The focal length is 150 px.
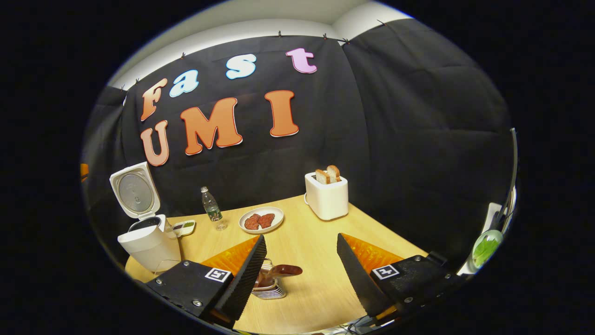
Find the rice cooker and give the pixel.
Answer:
[148, 232]

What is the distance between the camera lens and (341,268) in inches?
10.82

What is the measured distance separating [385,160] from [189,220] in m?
1.215

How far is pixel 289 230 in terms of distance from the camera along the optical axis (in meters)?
0.496

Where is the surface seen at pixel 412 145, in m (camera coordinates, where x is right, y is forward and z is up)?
(0.605, 0.620, 0.153)

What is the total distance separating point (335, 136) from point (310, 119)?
194 millimetres

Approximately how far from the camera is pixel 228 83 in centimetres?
64.3

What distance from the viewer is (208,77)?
59.0 centimetres

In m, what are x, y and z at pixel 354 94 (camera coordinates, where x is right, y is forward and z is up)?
(0.378, 0.844, 0.597)

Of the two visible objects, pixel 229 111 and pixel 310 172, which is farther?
pixel 310 172

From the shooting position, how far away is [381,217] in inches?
34.67

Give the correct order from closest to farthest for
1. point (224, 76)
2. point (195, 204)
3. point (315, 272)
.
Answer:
point (315, 272)
point (224, 76)
point (195, 204)

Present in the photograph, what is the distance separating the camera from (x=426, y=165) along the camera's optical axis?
0.555m

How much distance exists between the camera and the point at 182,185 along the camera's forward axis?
0.710m

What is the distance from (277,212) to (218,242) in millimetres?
294

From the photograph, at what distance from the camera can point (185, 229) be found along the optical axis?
504mm

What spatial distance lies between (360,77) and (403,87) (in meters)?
0.367

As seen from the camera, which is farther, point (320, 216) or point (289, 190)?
point (289, 190)
